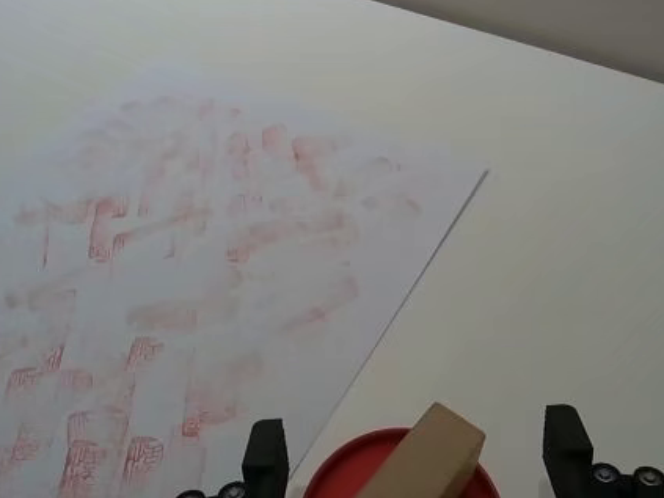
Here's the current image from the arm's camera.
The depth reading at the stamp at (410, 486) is 16.1 cm.
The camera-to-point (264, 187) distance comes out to 30.8 cm.
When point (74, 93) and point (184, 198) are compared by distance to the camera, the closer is point (184, 198).
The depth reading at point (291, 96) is 36.1 cm.
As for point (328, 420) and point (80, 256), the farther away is point (80, 256).
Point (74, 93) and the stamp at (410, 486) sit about 30.2 cm from each other.
